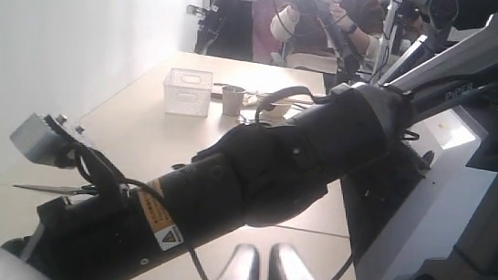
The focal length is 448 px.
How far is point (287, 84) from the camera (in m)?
1.633
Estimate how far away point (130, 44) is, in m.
1.315
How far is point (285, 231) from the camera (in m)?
0.796
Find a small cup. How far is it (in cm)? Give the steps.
Position in the image: (233, 100)
Edges: (230, 116), (233, 85)
Size in pixels = √((233 − 230)² + (116 − 85)²) = 31 px
True size ≈ 8.9 cm
Distance from the camera = focal length × true size / size in pixels = 448 × 8.9 / 31 = 128.6 cm
